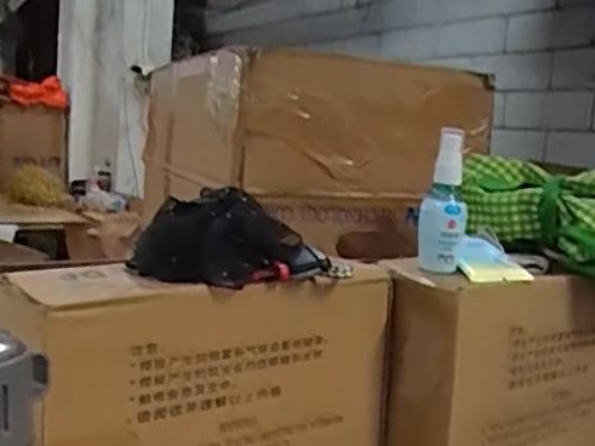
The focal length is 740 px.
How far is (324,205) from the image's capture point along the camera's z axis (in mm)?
822

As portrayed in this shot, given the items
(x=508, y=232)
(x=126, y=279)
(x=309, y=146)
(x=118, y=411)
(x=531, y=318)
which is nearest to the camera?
(x=118, y=411)

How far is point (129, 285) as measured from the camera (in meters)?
0.544

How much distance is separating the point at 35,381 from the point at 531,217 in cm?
47.3

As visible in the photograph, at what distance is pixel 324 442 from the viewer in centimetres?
59.4

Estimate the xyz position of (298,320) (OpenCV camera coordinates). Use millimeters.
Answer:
(1, 74, 557)

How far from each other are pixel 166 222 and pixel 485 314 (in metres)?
0.259

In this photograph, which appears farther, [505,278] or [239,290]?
[505,278]

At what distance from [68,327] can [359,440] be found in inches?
10.75

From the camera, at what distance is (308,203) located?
816 mm

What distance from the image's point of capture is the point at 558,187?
0.676m

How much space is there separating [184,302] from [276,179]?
1.119ft

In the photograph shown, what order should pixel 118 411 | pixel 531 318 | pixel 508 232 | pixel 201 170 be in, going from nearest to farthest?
pixel 118 411 < pixel 531 318 < pixel 508 232 < pixel 201 170

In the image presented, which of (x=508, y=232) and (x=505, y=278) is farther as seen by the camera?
(x=508, y=232)

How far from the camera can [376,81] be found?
84.9 centimetres

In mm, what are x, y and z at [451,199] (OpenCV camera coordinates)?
(129, -20, 613)

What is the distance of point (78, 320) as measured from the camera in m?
0.463

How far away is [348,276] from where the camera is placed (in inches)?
22.58

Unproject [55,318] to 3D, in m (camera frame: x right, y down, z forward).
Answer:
(-0.147, 0.058, 0.456)

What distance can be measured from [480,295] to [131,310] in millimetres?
269

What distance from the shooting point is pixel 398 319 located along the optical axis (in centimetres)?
62.2

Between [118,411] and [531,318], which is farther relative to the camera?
[531,318]
